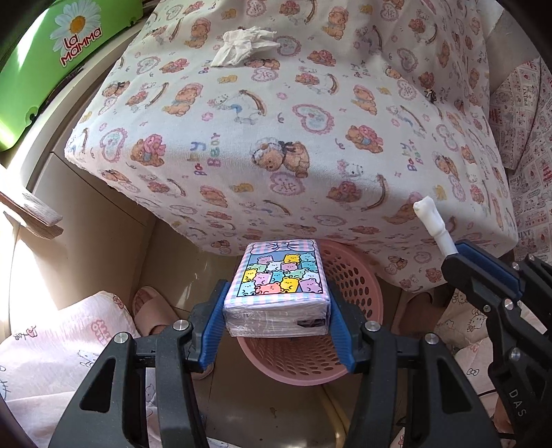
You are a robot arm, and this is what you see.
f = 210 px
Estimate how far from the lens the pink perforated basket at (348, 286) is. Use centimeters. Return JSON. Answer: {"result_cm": 39.6}
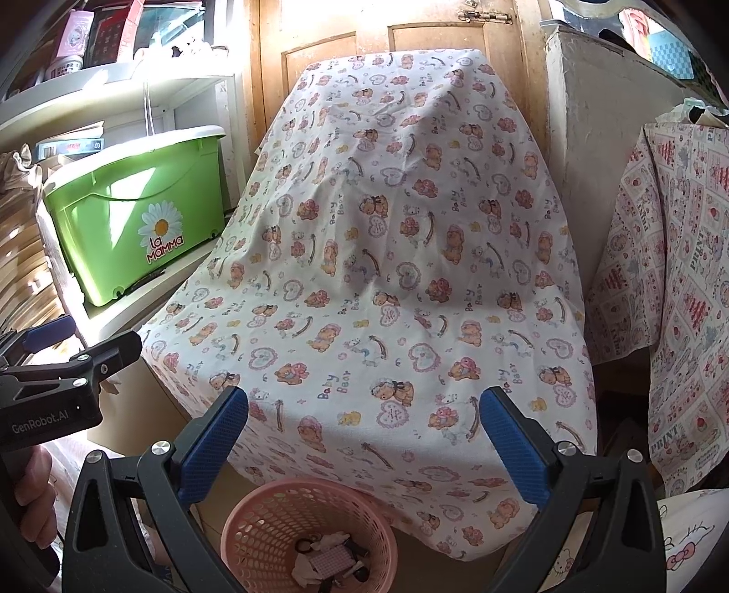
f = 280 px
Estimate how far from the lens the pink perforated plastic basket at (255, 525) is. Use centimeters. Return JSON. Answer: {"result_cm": 32.4}
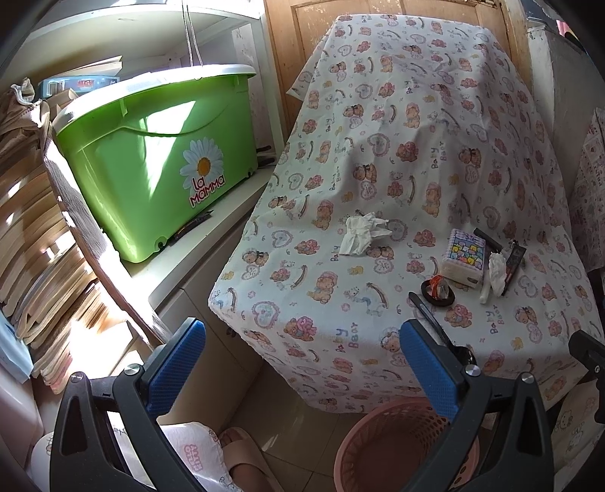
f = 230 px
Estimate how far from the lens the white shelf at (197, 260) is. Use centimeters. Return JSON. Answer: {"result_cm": 34.5}
